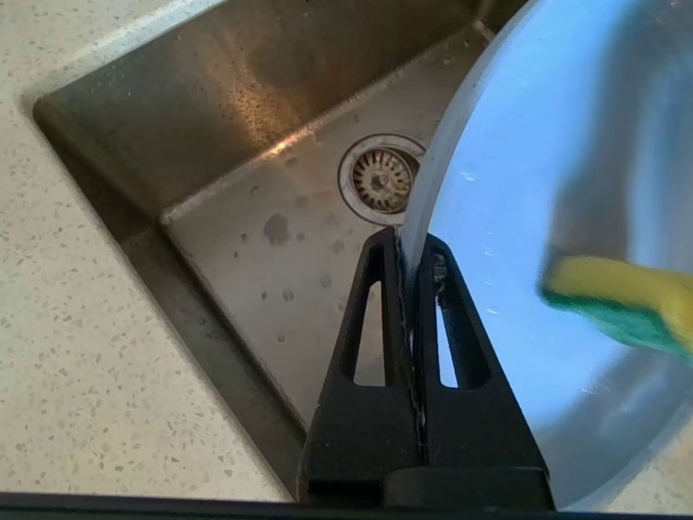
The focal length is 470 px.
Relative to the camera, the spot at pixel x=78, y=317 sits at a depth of 0.259 metres.
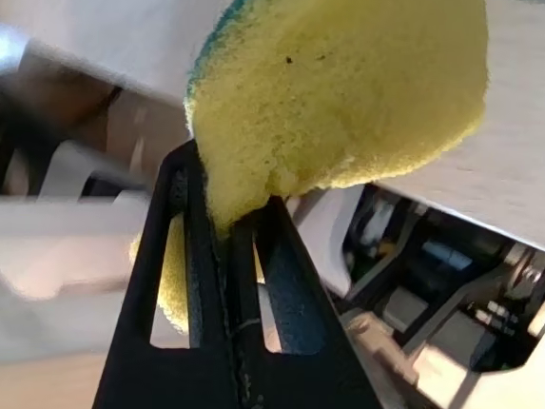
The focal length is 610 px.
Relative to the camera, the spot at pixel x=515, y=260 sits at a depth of 1.064 metres.
